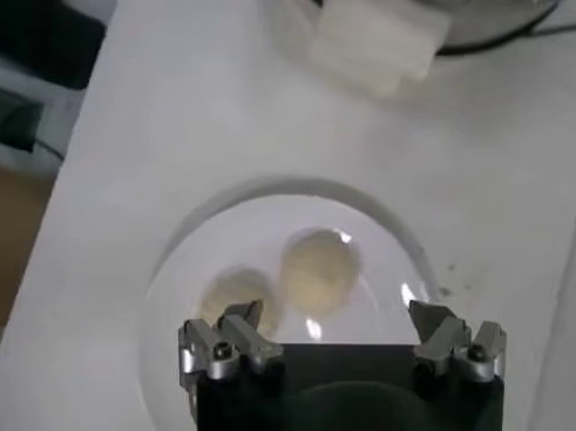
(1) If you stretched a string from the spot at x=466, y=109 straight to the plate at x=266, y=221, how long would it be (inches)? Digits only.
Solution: 10.4
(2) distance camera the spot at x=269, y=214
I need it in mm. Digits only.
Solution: 399
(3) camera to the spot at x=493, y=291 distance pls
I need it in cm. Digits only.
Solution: 42.2
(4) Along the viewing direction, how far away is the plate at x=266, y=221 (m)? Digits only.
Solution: 0.401
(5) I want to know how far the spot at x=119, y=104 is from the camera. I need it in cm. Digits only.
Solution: 41.0
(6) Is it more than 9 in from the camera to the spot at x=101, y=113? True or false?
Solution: true
